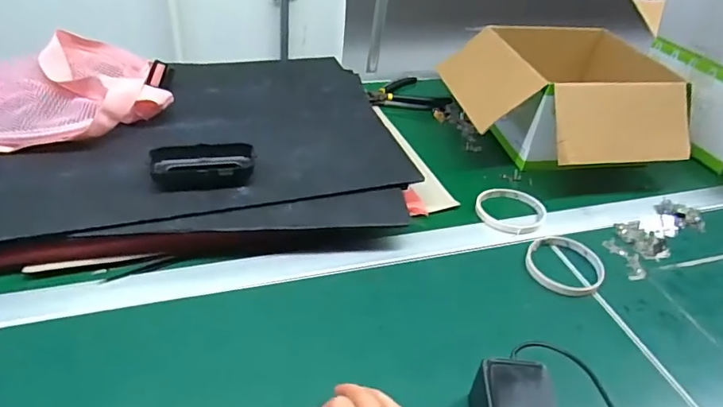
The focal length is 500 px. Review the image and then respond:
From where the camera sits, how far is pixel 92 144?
22.63 inches

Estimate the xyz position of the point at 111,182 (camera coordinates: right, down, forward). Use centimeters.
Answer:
(-26.6, -2.2, 53.7)

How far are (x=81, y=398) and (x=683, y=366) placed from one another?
53.0 centimetres

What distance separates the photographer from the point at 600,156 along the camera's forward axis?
63.7 centimetres

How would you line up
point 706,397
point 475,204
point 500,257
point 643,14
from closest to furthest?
point 706,397, point 500,257, point 475,204, point 643,14

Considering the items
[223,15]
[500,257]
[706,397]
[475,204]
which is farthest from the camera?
[223,15]

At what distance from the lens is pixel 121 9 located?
3.876ft

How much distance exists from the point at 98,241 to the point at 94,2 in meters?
0.874

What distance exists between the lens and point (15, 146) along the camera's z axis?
55.6 cm

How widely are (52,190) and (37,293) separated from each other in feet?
0.375

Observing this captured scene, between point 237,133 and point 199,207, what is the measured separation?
0.155 m

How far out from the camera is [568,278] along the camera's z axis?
21.56 inches

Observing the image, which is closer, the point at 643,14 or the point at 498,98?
the point at 498,98

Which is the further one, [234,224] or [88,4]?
[88,4]

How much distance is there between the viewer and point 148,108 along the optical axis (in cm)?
60.6

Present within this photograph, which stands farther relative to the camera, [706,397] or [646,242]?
[646,242]

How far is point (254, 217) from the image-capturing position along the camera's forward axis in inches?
20.64

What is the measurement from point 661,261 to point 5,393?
65.6 centimetres

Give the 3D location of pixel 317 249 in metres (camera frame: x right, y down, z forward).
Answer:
(-0.047, 0.049, 0.542)

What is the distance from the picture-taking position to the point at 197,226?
0.507 metres

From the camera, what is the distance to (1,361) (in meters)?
0.401

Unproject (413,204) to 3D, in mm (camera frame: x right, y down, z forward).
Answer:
(63, 1, 613)

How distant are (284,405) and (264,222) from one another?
178 mm
